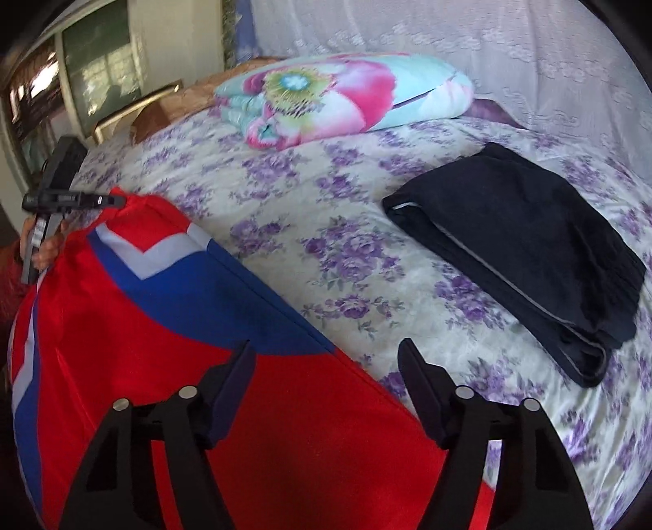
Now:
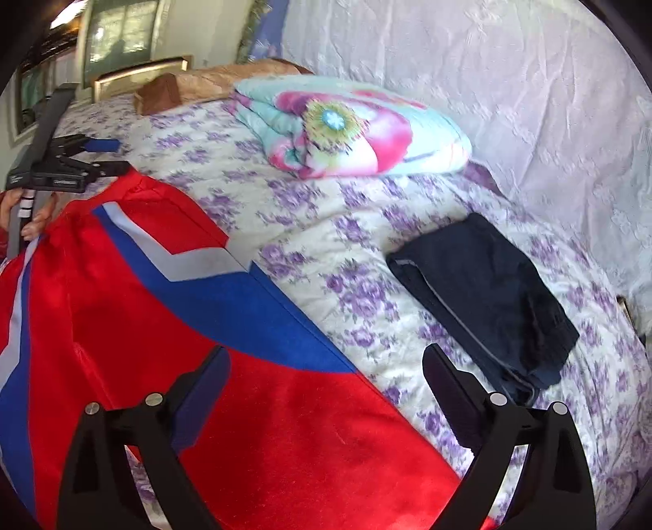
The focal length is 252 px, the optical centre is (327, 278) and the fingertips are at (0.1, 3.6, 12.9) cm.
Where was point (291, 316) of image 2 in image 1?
[255, 294]
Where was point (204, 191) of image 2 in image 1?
[181, 189]
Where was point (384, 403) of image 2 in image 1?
[377, 396]
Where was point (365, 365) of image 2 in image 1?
[356, 343]
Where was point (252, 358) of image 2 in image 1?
[216, 347]
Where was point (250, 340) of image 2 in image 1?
[213, 328]
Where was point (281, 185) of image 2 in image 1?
[256, 162]
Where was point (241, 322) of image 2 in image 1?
[199, 307]
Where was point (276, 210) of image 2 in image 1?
[250, 187]
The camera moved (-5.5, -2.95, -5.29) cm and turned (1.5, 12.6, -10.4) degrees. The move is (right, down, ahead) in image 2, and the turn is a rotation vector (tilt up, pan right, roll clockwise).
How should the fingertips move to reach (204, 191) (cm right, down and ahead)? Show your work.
In image 1: (181, 189)
Lens distortion: too large to triangulate
Depth ≈ 26.2 cm
Right of the camera ≈ -14.7 cm
Down from the camera ≈ -10.4 cm
Offset = (right, down, depth) - fingertips = (-14.7, -10.4, 26.2) - (0.1, 3.6, 12.9) = (-14.8, -14.0, 13.3) cm
If I closed now, would that point be between the fingertips? no
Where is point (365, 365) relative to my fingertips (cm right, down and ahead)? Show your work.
In image 1: (356, 343)
Lens distortion: small
With the camera's turn undone = (356, 343) rotated by (-1.5, -12.6, 10.4) degrees = (288, 350)
Disparity in x = 288 - 365 = -77 px
Pixels from centre = 288 - 327 = -39 px
Depth = (focal length * move right - pixels from centre * move ahead) / disparity = (252 * (-5.5) - (-39) * (-5.29)) / (-77) = (-1386 - 206.31) / (-77) = -1592.31 / (-77) = 20.7 cm
Right of the camera ≈ 3.3 cm
Down from the camera ≈ 7.6 cm
Offset = (right, down, depth) - fingertips = (3.3, 7.6, 20.7) - (0.1, 3.6, 12.9) = (3.2, 4.0, 7.8) cm
If I closed now, would that point be between the fingertips? no
